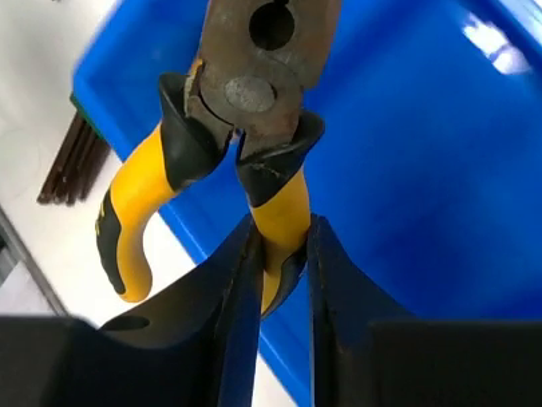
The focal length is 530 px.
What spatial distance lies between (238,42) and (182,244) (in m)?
0.206

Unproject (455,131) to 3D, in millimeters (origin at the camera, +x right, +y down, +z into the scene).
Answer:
(101, -39, 278)

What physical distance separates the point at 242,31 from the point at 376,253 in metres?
0.249

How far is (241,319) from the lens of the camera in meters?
0.093

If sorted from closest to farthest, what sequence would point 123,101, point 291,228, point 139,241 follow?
point 291,228 < point 139,241 < point 123,101

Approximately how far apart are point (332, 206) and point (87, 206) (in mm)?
217

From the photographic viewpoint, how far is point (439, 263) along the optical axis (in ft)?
0.978

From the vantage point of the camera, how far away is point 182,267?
40.0 centimetres

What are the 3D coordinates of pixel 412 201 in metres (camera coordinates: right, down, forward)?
(0.082, -0.001, 0.298)

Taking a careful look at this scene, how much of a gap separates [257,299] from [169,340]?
5.2 centimetres

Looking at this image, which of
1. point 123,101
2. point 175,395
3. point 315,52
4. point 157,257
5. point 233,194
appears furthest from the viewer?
point 157,257

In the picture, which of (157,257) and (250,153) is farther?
(157,257)

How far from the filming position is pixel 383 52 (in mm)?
288

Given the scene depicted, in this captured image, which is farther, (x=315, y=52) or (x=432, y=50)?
(x=432, y=50)

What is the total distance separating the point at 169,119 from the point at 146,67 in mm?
223

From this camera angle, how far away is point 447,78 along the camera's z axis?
274 mm

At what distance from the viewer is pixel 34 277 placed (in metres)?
0.484

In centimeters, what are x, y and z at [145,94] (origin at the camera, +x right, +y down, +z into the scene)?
(-7.5, -6.5, 31.5)

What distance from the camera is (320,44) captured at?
85mm

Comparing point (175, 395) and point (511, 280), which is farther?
point (511, 280)

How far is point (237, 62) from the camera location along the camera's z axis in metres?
0.088

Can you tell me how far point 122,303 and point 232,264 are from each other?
0.358 meters

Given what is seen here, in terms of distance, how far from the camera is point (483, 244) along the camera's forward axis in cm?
28.4
